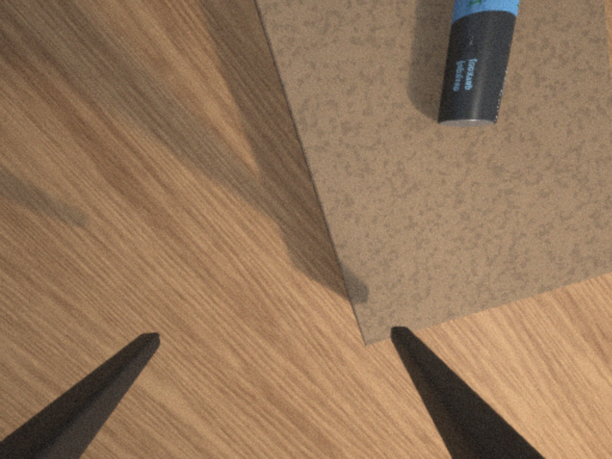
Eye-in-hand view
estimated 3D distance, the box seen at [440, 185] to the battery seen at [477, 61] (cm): 4.9
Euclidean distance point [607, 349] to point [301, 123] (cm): 26.6
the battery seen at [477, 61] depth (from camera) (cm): 10.4
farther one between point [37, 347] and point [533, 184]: point [37, 347]
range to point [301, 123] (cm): 12.7
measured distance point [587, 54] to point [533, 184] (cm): 5.5
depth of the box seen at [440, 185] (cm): 13.4
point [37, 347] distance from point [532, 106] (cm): 31.7
